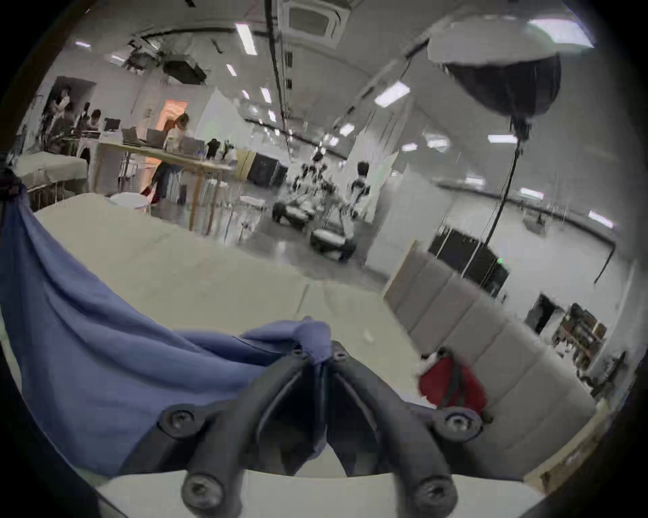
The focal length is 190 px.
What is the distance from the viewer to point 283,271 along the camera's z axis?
85.2 cm

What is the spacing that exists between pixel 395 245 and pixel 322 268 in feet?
4.35

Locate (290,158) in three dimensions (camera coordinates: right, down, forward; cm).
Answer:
(-135.4, -406.0, 698.2)

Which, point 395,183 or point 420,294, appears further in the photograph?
point 395,183

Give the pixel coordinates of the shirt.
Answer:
(105, 350)

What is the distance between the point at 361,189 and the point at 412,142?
5424 millimetres

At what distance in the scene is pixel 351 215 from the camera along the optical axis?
2.84 m

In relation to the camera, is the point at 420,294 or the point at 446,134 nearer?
the point at 420,294

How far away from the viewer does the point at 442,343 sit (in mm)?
592

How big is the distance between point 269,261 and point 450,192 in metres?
8.57

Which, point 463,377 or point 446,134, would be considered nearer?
point 463,377

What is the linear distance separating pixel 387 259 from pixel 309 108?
6.86 m

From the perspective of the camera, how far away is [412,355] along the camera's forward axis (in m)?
0.63

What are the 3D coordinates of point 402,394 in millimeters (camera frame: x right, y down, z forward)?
(231, 397, 444)

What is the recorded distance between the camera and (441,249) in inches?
150.86

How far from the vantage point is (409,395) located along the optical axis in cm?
44.3

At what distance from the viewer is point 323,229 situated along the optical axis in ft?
9.70

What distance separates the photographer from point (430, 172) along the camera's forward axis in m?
6.66
